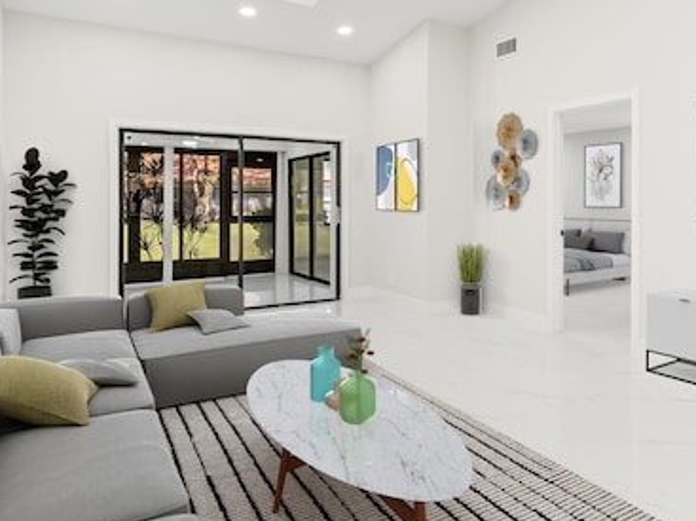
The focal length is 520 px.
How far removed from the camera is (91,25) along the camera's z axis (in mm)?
5760

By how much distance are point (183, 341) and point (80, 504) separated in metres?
1.88

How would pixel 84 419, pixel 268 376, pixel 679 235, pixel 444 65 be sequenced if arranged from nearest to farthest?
pixel 84 419
pixel 268 376
pixel 679 235
pixel 444 65

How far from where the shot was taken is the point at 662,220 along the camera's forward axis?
381cm

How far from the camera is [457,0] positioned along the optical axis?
5214 millimetres

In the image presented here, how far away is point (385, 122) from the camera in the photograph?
6598 mm

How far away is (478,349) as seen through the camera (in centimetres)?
446

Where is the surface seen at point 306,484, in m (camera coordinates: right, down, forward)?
(-0.16, 0.95, 2.42)

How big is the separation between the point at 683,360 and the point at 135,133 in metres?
5.87

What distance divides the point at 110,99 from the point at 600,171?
24.3 ft

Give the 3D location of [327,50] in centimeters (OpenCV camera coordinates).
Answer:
(-24, -267, 644)

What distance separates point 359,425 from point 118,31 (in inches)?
217

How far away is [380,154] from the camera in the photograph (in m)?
6.71

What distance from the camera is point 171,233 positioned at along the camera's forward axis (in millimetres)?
6595

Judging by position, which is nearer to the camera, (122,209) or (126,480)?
(126,480)

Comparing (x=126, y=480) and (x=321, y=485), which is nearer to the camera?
(x=126, y=480)

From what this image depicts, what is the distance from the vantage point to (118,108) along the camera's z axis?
5928 mm

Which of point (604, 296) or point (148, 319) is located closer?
point (148, 319)

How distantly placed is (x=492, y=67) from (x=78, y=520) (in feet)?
17.6

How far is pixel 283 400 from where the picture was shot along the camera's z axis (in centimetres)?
238

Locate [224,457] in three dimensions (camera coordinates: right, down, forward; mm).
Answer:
(-562, 926, 2721)

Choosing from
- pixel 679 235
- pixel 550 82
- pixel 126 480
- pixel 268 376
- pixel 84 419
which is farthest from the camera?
pixel 550 82

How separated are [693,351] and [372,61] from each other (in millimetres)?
5199
